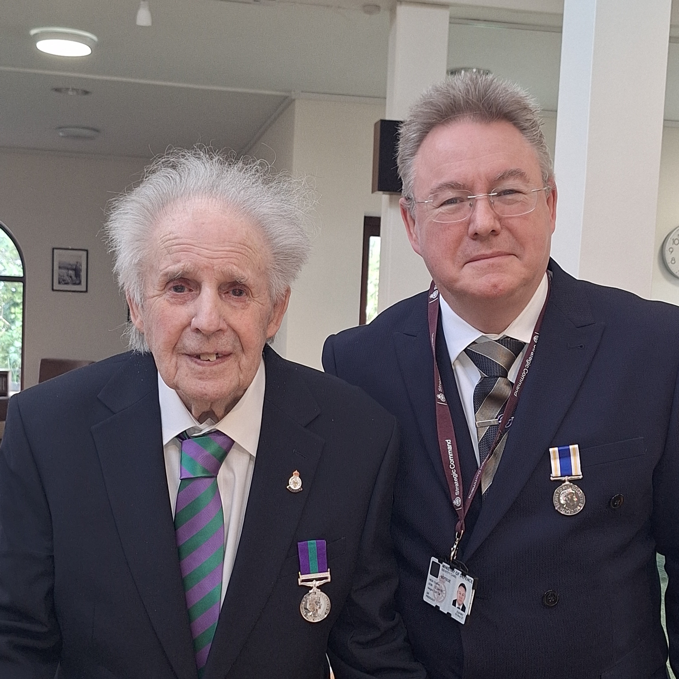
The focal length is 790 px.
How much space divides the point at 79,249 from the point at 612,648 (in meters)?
9.02

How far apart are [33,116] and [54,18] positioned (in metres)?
2.90

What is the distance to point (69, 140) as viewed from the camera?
863 cm

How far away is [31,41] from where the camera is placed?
17.4ft

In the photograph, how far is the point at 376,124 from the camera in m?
4.04

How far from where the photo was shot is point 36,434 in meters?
1.54

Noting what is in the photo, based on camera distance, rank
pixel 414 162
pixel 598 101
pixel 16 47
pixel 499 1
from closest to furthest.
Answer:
pixel 414 162, pixel 598 101, pixel 499 1, pixel 16 47

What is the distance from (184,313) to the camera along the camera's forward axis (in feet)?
4.99

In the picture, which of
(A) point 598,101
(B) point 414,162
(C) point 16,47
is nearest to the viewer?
(B) point 414,162

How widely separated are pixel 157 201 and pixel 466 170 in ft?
2.10

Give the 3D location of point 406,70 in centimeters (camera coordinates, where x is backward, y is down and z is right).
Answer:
(-393, -134, 33)

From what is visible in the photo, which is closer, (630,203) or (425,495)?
(425,495)

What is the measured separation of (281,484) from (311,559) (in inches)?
6.4

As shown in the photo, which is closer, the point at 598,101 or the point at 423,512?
the point at 423,512

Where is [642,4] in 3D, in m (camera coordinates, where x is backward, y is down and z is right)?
(-2.98, -1.27, 1.14)

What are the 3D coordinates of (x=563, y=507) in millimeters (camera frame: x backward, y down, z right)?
(-1595, 340, 452)

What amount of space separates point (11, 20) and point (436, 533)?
4.58 m

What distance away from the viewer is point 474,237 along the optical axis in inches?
64.9

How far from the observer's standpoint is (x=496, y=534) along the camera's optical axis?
1.61 metres

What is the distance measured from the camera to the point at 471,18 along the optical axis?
4.44 metres

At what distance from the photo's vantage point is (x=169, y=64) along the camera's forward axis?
569 cm

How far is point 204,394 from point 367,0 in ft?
9.68
